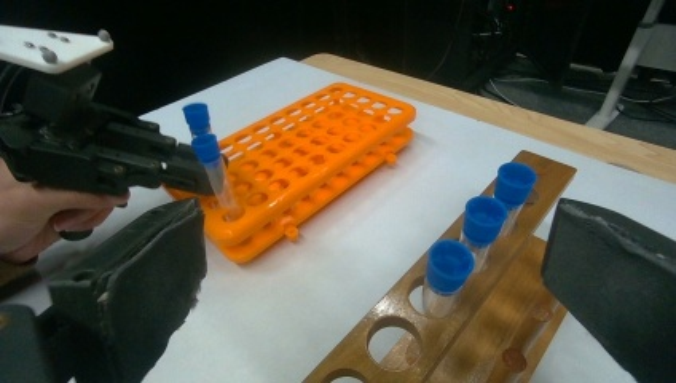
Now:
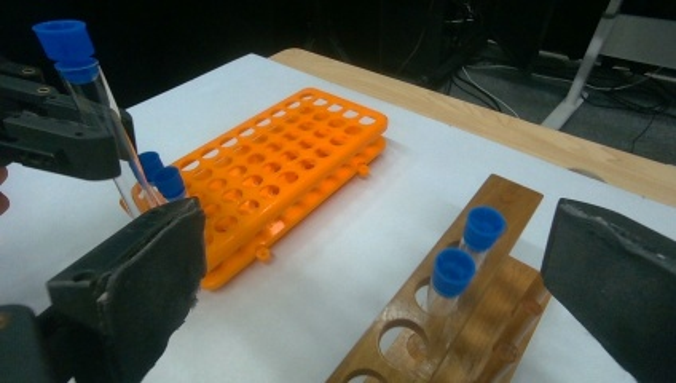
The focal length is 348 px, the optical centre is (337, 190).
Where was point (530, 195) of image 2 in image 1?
[562, 169]
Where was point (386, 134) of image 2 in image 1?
[413, 127]
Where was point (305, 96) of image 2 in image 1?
[334, 90]
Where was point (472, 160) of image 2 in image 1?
[501, 152]
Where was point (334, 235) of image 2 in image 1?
[360, 219]
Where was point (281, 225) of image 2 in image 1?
[309, 206]
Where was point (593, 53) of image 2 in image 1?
[629, 64]
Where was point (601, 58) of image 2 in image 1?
[638, 69]
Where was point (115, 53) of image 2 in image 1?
[155, 62]
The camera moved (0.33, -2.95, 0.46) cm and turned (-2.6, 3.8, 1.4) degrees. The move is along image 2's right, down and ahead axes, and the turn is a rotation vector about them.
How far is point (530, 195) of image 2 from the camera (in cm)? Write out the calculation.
Match in image 1: (562, 169)
Lens distortion: small
Corrected for the turn = (562, 169) rotated by (2.6, -3.8, -1.4) degrees = (531, 149)
Shift in y = 149 - 195 = -46 px
Pixels from centre = 149 - 190 = -41 px
Depth = (focal length × move down - pixels from centre × move ahead) / shift = (348 × (-2.95) - (-41) × 0.46) / (-46) = (-1026.6 - (-18.86)) / (-46) = -1007.74 / (-46) = 21.9 cm
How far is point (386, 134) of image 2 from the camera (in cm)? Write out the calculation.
Match in image 1: (413, 127)
Lens distortion: small
Corrected for the turn = (413, 127) rotated by (2.6, -3.8, -1.4) degrees = (388, 110)
Shift in y = 110 - 134 = -24 px
Pixels from centre = 110 - 190 = -80 px
Depth = (focal length × move down - pixels from centre × move ahead) / shift = (348 × (-2.95) - (-80) × 0.46) / (-24) = (-1026.6 - (-36.8)) / (-24) = -989.8 / (-24) = 41.2 cm
